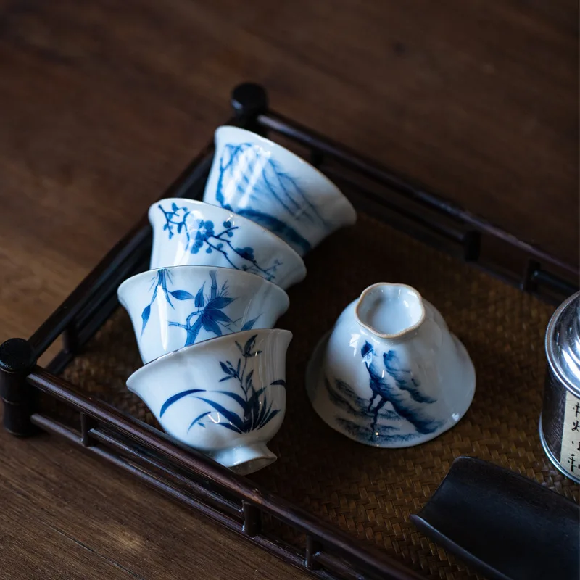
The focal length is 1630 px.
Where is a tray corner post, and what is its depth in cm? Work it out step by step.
Location: (249, 105)
Opposite edges: (246, 83), (254, 132)
Size in the image = √((254 - 246)² + (132 - 83)²) = 50 px
True size ≈ 2.4 cm
Distance from the camera = focal length · true size / size in the image = 1630 · 2.4 / 50 = 78.2 cm
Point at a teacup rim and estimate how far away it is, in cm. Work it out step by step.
Location: (199, 268)
Opposite edges: (124, 280), (285, 290)
Size in the image = √((285 - 124)² + (290 - 280)²) = 161 px
True size ≈ 6.8 cm
Distance from the camera = focal length · true size / size in the image = 1630 · 6.8 / 161 = 68.8 cm
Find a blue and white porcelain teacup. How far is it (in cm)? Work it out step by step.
Location: (197, 305)
Opposite edges: (127, 311), (287, 296)
Size in the image = √((287 - 127)² + (311 - 296)²) = 161 px
True size ≈ 6.7 cm
Distance from the camera = focal length · true size / size in the image = 1630 · 6.7 / 161 = 67.8 cm
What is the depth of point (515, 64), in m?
0.892
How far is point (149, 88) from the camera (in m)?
0.875
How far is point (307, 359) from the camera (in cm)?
74.0
